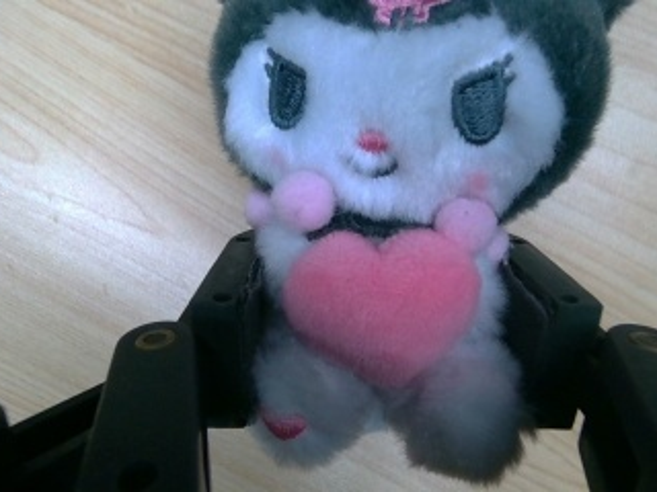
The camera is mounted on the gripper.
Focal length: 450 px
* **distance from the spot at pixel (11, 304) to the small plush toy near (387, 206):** 15.8 cm
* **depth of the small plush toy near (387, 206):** 7.0 cm
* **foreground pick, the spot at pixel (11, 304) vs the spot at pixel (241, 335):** the spot at pixel (241, 335)
